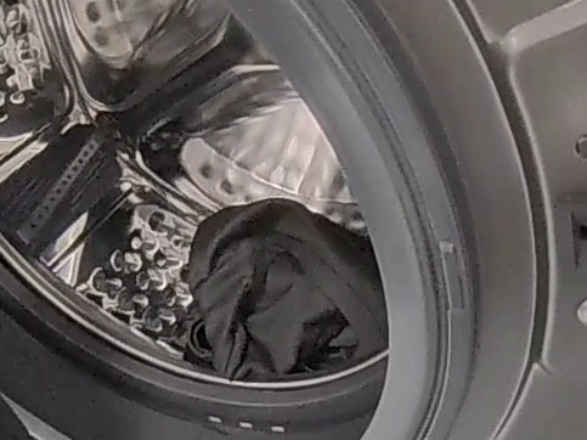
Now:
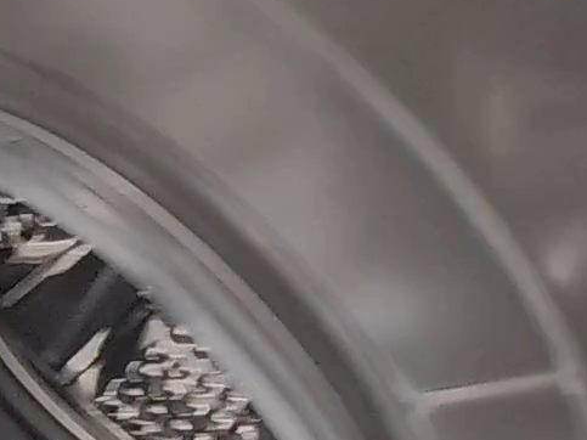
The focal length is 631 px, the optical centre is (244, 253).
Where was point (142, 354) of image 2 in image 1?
[125, 243]
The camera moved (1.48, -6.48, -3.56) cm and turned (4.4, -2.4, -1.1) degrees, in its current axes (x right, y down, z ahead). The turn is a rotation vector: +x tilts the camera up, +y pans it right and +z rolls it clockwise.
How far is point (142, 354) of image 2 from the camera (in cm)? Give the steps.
In image 1: (125, 243)
Lens distortion: small
With the camera's turn undone = (125, 243) rotated by (-4.4, 2.4, 1.1) degrees = (152, 289)
Disparity in y = 289 - 354 = -65 px
Pixels from centre = 289 - 253 = 36 px
Depth = (focal length * move down - pixels from centre * move ahead) / disparity = (631 * (-6.48) - 36 * (-3.56)) / (-65) = (-4088.88 - (-128.16)) / (-65) = -3960.72 / (-65) = 60.9 cm
